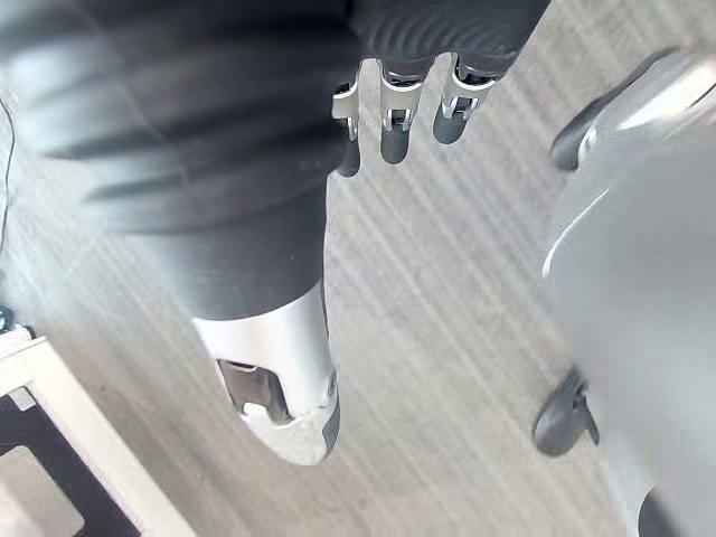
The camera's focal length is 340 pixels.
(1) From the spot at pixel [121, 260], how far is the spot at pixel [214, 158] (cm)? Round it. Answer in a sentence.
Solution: A straight line from the spot at pixel [121, 260] to the spot at pixel [214, 158] would be 106 cm long.
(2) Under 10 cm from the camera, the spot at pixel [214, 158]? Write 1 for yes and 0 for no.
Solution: 1
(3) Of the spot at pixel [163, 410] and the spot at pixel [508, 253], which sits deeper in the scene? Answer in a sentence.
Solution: Between the spot at pixel [508, 253] and the spot at pixel [163, 410], the one that lies farther from the camera is the spot at pixel [163, 410].
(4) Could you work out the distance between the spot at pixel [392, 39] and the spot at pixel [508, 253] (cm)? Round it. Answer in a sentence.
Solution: A straight line from the spot at pixel [392, 39] to the spot at pixel [508, 253] would be 56 cm long.
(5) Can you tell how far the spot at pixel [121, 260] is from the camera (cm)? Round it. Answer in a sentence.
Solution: Along the camera's viewing axis, the spot at pixel [121, 260] is 92 cm out.
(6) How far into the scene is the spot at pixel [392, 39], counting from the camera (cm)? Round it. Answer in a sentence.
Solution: Relative to the camera, the spot at pixel [392, 39] sits at a depth of 7 cm.
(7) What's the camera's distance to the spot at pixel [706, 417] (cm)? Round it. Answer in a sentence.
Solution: The z-distance from the camera to the spot at pixel [706, 417] is 13 cm.
